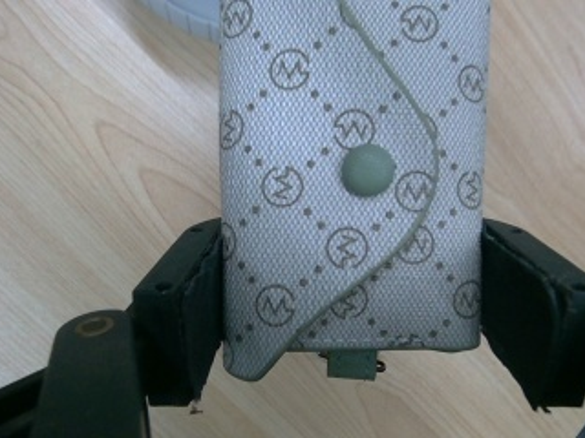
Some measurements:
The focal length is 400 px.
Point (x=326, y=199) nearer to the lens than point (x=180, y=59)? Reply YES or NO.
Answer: YES
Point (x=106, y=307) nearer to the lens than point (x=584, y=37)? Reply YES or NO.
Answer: YES
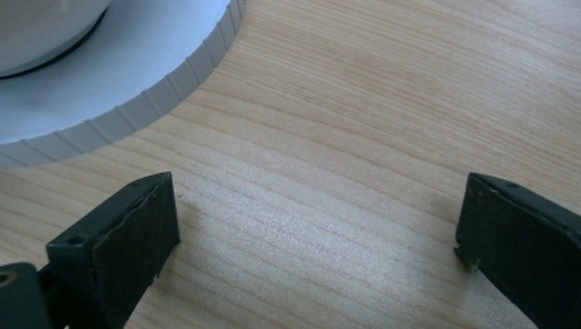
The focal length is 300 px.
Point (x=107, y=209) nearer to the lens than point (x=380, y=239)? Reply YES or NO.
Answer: YES
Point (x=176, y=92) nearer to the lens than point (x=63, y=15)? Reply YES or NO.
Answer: NO
